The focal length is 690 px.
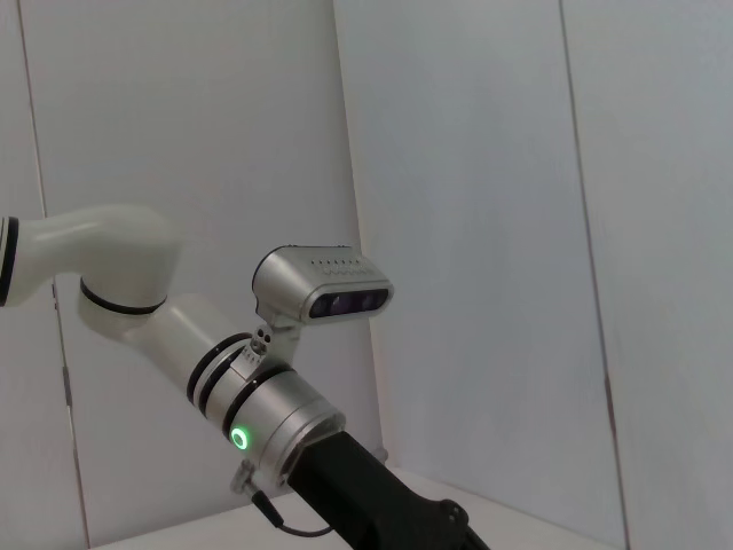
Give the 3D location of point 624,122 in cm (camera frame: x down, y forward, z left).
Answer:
(-11.1, 50.2, -18.0)

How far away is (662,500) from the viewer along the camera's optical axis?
1.668 ft

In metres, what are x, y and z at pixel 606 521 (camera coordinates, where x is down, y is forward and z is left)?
(0.196, 0.560, -0.186)

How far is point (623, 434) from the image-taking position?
0.534 meters

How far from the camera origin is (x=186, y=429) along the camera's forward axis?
744 millimetres

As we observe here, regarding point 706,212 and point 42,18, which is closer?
point 706,212

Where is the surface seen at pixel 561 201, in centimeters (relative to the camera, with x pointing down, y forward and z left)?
(-6.1, 56.4, -15.2)

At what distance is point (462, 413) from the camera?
2.343ft

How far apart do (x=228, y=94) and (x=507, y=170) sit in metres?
0.337

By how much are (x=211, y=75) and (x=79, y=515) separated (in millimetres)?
474

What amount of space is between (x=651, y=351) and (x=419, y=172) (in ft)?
1.047

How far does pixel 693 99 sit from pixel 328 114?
46.9cm

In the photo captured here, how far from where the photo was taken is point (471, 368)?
692mm

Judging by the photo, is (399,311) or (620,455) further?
(399,311)

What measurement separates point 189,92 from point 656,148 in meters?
0.486

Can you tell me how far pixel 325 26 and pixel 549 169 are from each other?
0.394 metres

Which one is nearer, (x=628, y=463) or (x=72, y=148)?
(x=628, y=463)

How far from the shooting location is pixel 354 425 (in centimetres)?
84.0

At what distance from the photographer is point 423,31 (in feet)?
2.309

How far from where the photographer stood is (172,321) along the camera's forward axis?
1.367 ft

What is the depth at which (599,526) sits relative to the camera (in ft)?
1.866
